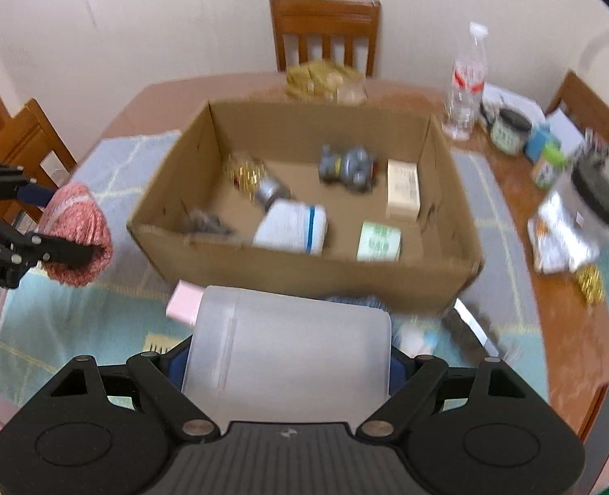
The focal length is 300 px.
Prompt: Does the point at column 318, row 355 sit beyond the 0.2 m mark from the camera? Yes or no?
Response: No

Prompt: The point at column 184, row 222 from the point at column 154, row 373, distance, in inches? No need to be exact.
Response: Close to 10 in.

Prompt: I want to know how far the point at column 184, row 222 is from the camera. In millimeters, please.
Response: Close to 316 mm.

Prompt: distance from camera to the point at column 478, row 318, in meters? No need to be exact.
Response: Roughly 0.25 m.

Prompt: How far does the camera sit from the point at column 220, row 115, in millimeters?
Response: The depth is 359 mm.

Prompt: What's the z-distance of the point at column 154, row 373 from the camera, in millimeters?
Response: It's 74 mm away.

